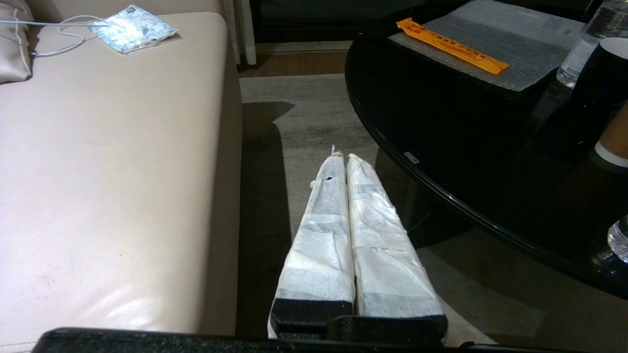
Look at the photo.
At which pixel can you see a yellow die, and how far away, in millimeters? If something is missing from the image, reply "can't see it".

can't see it

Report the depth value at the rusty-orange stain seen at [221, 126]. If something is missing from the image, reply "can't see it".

can't see it

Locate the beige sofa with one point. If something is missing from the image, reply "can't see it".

[113, 162]

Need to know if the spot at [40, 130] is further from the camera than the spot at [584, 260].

yes

